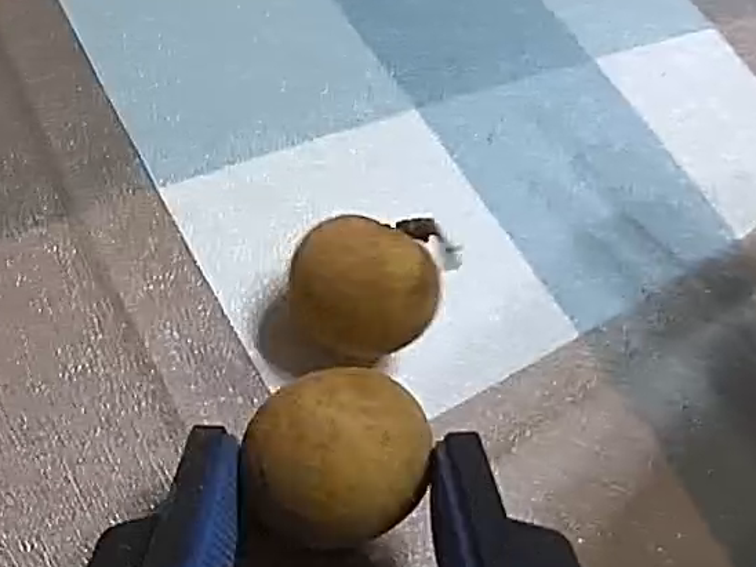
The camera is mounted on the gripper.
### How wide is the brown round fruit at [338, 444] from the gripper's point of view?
2.8cm

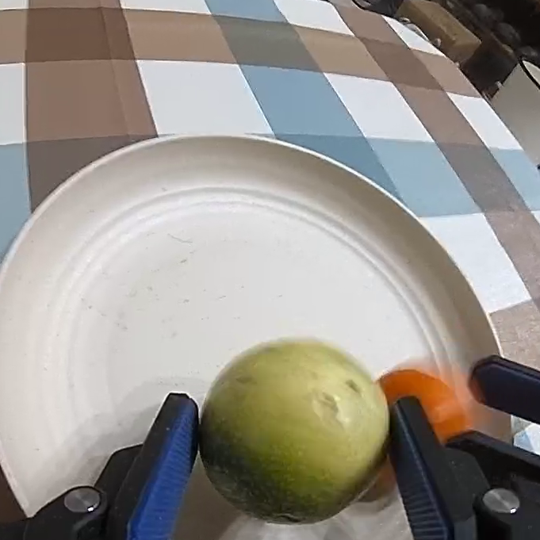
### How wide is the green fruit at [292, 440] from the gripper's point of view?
4.3cm

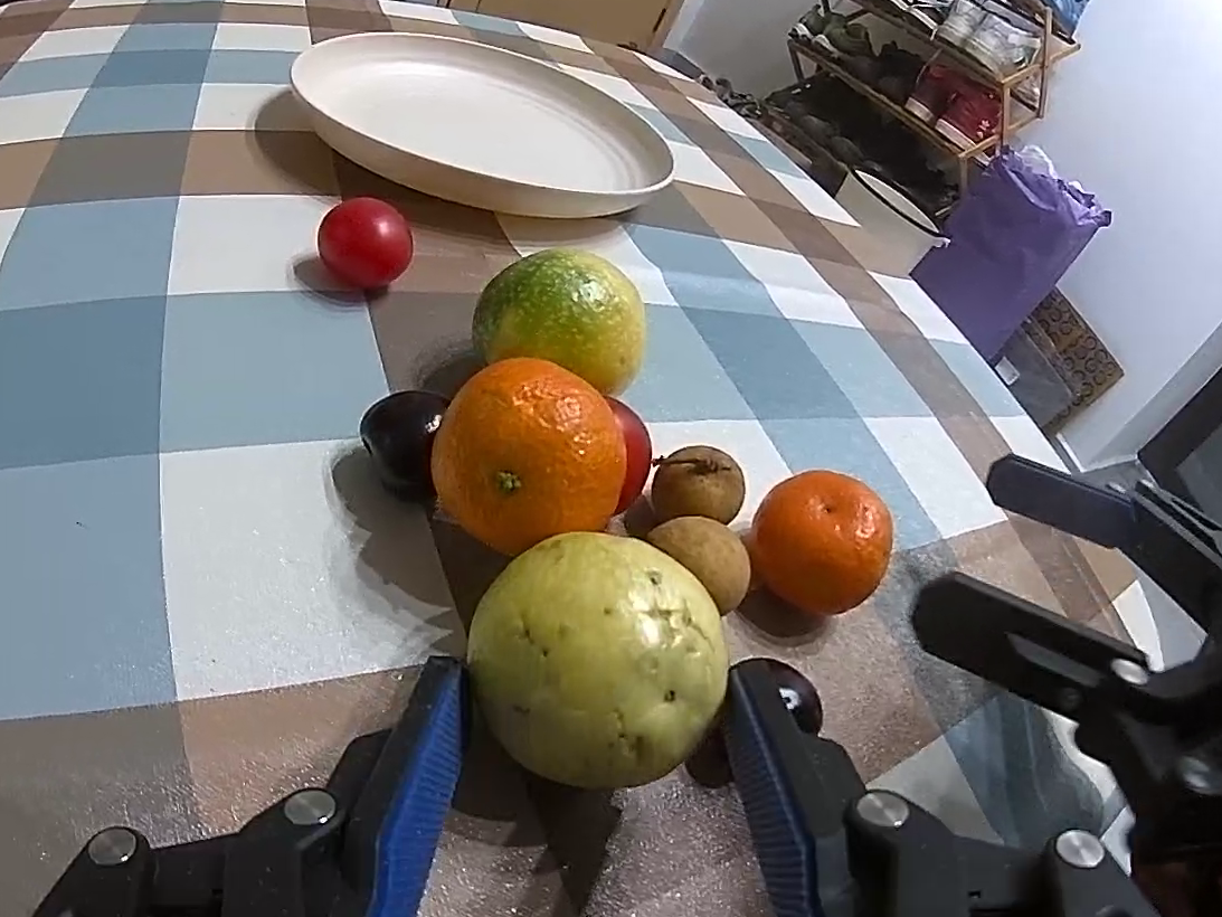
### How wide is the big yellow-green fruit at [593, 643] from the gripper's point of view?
4.5cm

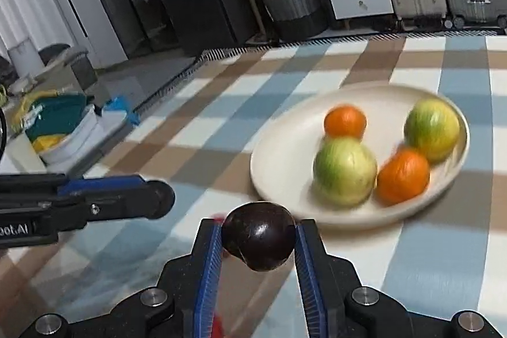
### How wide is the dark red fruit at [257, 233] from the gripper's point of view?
2.5cm

